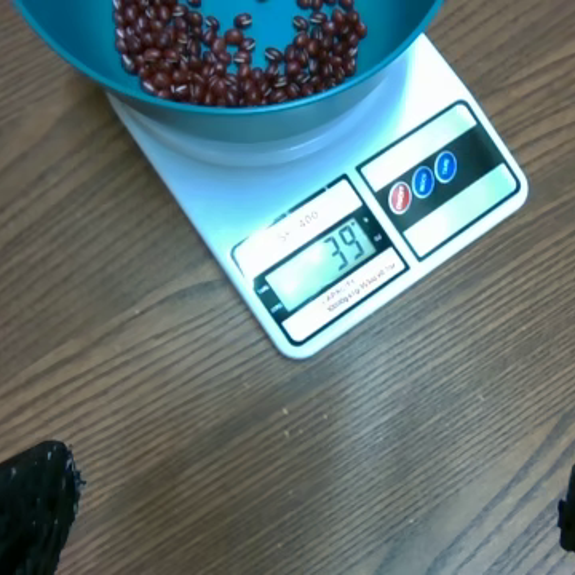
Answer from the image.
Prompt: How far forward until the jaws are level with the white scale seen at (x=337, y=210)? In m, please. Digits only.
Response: 0.169

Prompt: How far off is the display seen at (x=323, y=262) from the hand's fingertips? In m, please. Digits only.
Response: 0.157

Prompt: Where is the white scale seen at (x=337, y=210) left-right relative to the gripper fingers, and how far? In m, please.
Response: right: 0.003

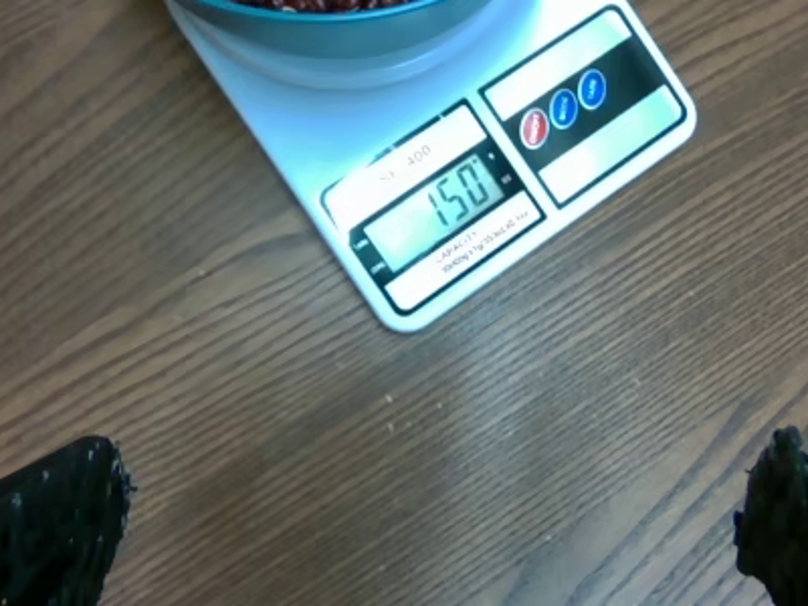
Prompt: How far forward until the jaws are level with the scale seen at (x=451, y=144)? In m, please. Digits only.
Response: 0.169

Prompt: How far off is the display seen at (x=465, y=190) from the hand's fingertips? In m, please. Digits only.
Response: 0.163

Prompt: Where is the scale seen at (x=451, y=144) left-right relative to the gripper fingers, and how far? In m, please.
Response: right: 0.002

